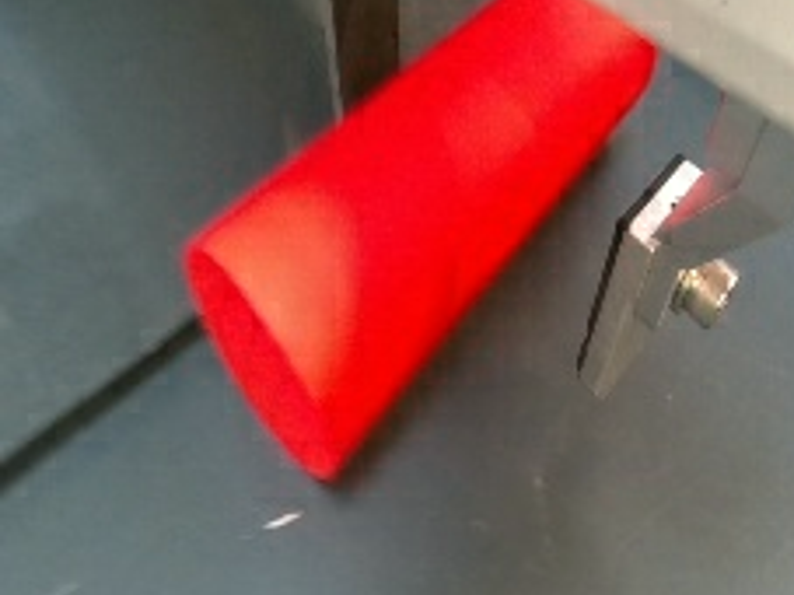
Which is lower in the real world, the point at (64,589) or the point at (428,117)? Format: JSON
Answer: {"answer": "point at (64,589)"}
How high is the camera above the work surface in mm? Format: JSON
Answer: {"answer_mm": 127}
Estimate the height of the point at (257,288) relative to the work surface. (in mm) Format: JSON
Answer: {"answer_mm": 45}
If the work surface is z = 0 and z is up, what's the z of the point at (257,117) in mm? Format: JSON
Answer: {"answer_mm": 30}
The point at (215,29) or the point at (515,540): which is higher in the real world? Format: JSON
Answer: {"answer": "point at (215,29)"}
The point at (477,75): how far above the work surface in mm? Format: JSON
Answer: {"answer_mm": 49}
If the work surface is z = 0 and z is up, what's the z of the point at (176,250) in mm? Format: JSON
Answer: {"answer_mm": 18}
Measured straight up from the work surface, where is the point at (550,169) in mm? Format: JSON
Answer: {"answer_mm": 32}
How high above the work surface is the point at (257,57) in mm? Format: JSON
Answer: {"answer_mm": 38}
